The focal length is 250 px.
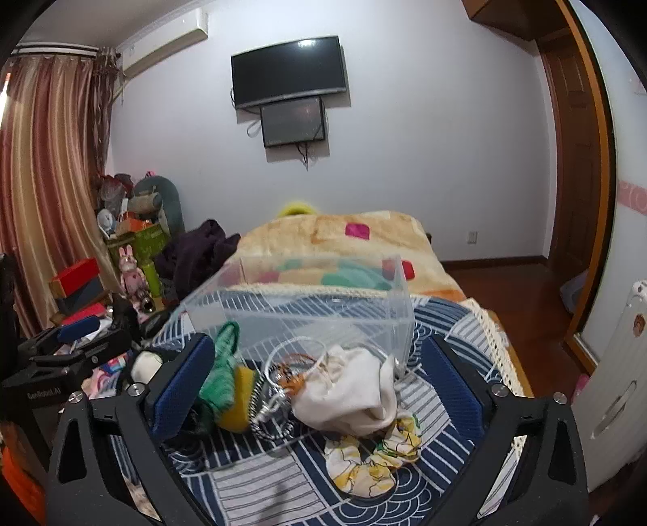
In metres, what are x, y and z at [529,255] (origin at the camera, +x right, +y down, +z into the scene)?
(1.831, -0.116, 1.570)

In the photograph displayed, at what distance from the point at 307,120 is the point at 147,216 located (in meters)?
1.34

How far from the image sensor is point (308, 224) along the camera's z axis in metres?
0.89

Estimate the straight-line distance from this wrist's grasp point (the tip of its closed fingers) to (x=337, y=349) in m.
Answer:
0.08

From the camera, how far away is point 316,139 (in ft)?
4.48

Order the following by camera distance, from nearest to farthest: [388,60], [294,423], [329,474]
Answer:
[329,474]
[294,423]
[388,60]

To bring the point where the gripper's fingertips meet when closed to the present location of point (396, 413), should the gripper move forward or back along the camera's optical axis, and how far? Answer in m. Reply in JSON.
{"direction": "forward", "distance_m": 0.026}

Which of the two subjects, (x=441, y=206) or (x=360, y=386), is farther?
(x=441, y=206)

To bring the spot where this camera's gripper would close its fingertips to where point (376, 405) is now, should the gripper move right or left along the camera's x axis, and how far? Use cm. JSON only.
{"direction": "right", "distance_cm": 3.9}

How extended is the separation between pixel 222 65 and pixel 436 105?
1483 mm

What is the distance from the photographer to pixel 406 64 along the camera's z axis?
1.14m

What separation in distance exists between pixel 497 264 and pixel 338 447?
81.35 inches

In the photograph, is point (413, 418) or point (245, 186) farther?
point (245, 186)

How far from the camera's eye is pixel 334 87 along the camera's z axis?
4.014ft

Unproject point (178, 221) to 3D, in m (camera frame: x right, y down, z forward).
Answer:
(-1.014, -0.352, 1.619)

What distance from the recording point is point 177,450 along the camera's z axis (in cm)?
15.7

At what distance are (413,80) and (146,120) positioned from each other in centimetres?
200.7

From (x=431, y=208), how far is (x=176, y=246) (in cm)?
152.1

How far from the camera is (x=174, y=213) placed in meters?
1.58

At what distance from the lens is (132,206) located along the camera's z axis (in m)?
1.48

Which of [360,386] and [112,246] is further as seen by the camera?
[112,246]

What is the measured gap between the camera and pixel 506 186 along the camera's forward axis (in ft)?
4.52

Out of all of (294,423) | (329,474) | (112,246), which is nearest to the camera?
(329,474)

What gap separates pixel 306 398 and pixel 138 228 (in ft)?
5.60

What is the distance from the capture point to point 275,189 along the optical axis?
1593 mm

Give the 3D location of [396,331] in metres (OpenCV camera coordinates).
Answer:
(0.071, 0.056, 0.210)

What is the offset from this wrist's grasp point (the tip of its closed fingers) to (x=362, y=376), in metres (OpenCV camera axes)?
(0.032, 0.041, 0.038)
